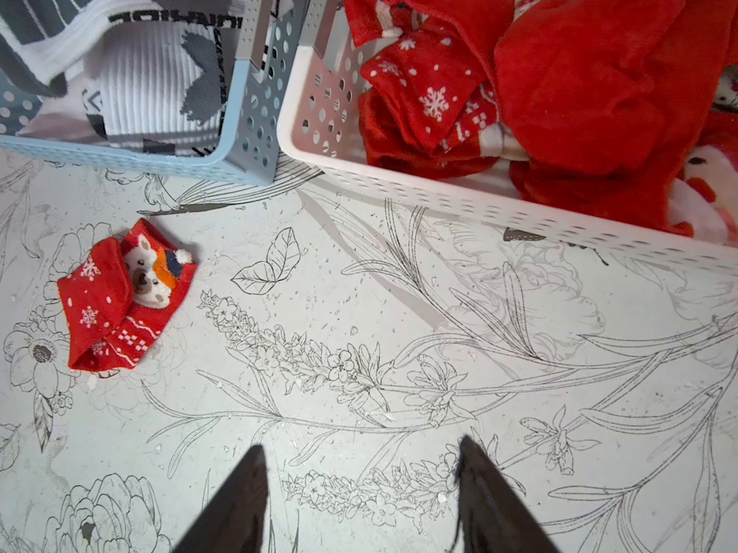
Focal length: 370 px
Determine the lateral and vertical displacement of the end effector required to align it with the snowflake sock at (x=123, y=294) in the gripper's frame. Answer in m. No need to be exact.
left 0.20, then down 0.08

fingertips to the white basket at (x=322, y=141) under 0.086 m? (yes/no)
no

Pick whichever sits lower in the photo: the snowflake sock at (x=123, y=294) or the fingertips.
the fingertips

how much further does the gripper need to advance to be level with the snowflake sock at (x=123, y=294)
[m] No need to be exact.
0.19

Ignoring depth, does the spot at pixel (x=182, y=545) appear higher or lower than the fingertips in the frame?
lower

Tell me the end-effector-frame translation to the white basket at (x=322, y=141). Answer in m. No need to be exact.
left 0.03, then up 0.04, then forward 0.20

